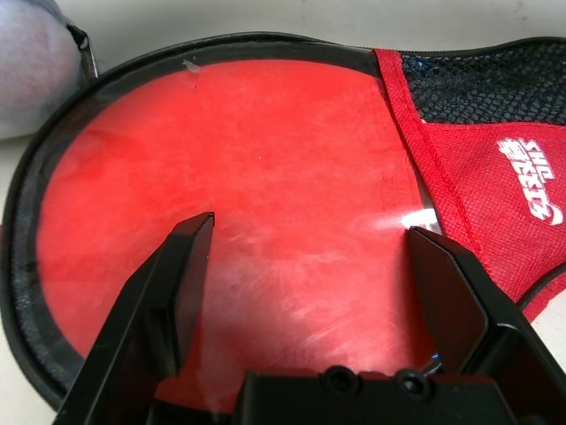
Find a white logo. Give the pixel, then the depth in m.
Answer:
[532, 181], 0.152 m

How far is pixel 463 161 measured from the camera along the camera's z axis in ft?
0.510

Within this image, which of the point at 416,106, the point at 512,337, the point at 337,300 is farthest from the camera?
the point at 416,106

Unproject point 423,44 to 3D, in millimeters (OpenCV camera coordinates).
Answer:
(84, -102, 208)

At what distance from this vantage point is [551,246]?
0.141 meters

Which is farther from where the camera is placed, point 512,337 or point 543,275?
point 543,275

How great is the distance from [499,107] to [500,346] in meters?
0.136

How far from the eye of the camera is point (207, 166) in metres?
0.140

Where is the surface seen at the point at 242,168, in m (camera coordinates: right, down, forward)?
(-0.016, -0.018, 0.141)

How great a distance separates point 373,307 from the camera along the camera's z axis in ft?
0.393

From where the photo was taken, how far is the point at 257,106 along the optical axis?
15.1 centimetres

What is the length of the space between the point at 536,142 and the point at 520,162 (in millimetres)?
17

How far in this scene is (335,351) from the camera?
4.49 inches

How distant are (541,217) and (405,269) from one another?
2.75 inches

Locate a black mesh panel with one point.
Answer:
(491, 88)

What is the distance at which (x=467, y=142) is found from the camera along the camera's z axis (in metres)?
0.161

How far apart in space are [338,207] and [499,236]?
68mm

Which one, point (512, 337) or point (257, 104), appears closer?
point (512, 337)

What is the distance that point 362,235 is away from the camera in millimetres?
130

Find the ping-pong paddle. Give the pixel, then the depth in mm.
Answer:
(264, 159), 142 mm
